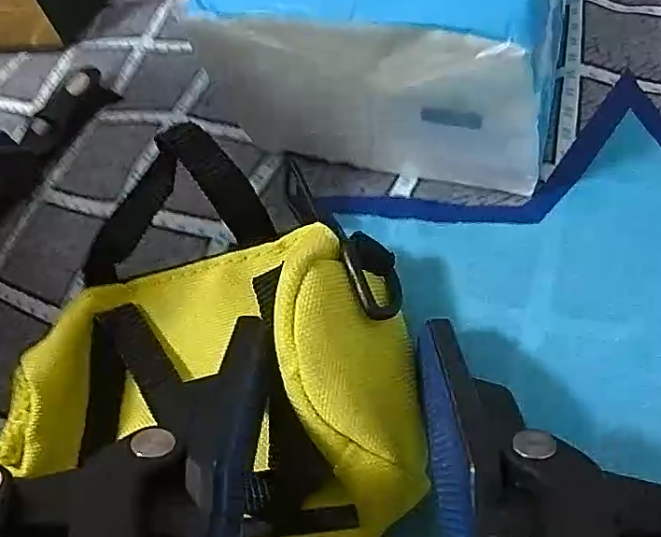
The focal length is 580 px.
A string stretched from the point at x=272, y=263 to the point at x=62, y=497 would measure 8 centimetres.
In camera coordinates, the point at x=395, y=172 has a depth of 16 centimetres.
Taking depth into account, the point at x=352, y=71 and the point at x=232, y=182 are 4 centimetres apart.
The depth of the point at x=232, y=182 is 14 centimetres.
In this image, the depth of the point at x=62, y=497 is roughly 7 centimetres.
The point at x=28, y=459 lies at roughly 11 centimetres from the camera.
